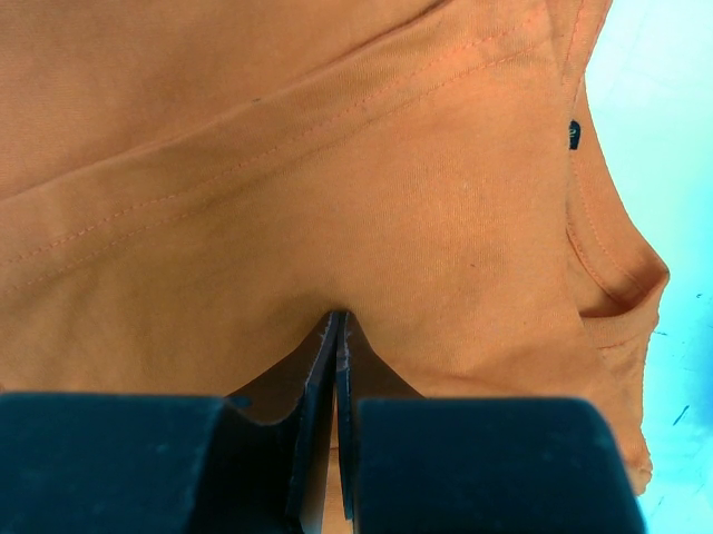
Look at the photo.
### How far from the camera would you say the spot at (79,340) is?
0.128 m.

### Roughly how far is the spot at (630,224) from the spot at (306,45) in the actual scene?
0.126 m.

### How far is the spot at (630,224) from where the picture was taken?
0.155 m.

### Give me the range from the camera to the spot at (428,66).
0.123 m.

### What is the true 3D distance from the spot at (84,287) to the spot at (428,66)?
0.117 m.

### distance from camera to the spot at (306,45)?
0.116 m.

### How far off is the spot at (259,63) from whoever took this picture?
0.115 m.

